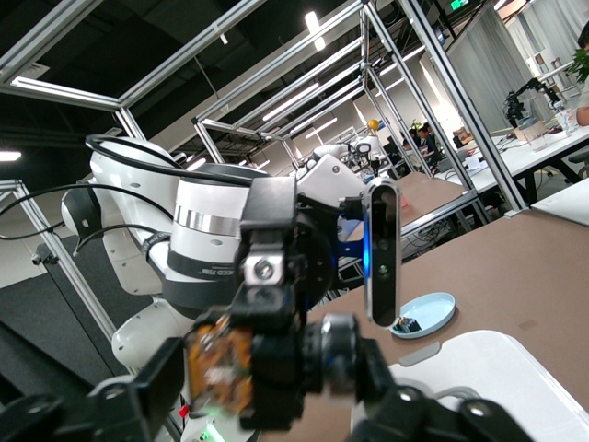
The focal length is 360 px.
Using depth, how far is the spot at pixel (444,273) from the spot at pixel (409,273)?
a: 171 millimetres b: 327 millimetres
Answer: a
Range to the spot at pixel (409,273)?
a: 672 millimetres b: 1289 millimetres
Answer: b
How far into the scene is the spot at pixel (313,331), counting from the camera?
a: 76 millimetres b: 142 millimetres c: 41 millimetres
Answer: b
